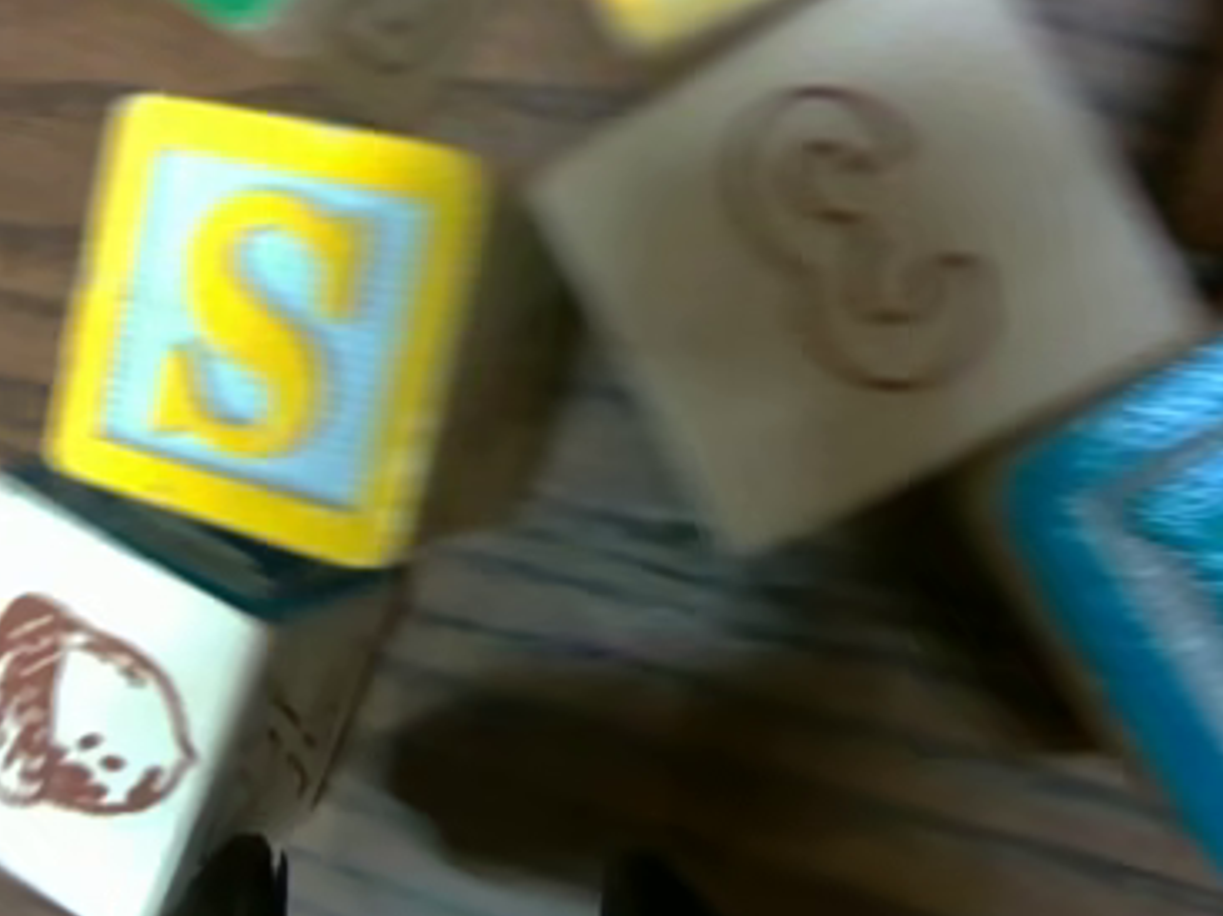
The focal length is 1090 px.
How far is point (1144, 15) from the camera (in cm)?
8.8
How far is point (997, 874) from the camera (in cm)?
9.5
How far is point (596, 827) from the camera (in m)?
0.11
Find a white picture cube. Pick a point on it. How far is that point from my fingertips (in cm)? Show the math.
Where the fingertips would meet: at (469, 898), depth: about 9.5 cm
White picture cube: at (863, 252), depth: about 6.9 cm
Ahead = object depth - fingertip depth = 6.9 - 9.5 = -2.6 cm
Right of the fingertips: about 2.5 cm
Down from the fingertips: about -5.1 cm
Straight-line distance = sqrt(ahead^2 + right^2 + down^2) = sqrt((-2.6)^2 + 2.5^2 + (-5.1)^2) = 6.2 cm
